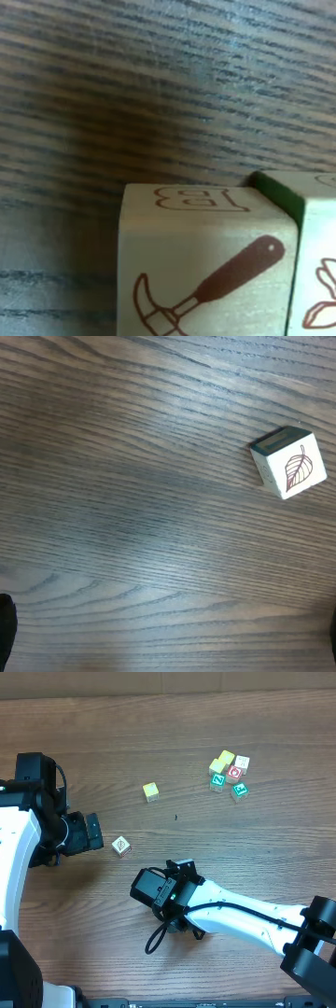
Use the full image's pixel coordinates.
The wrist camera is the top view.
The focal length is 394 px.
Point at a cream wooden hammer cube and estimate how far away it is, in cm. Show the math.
Location: (203, 294)
Edge pixels: (119, 277), (290, 281)
Apparent size = sqrt((290 - 119)^2 + (281 - 277)^2) = 171 px
Physical size ≈ 2.8 cm
Distance = focal length * physical size / apparent size = 394 * 2.8 / 171 = 6.5 cm
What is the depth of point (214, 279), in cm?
6.3
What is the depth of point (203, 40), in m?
0.085
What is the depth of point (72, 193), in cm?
9.1
